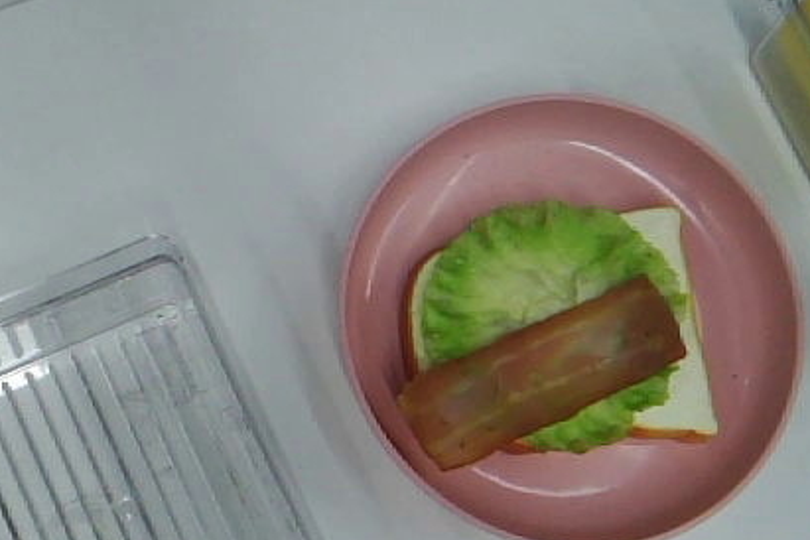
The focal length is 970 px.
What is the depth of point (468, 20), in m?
0.488
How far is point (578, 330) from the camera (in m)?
0.425
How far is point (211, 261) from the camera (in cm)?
46.1
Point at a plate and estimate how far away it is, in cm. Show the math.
Position in the image: (580, 148)
Opposite edges: (406, 157), (738, 489)
Size in pixels = sqrt((738 - 406)**2 + (489 - 157)**2) = 470 px
True size ~ 20.8 cm
Distance = focal length * true size / size in pixels = 970 * 20.8 / 470 = 42.9 cm
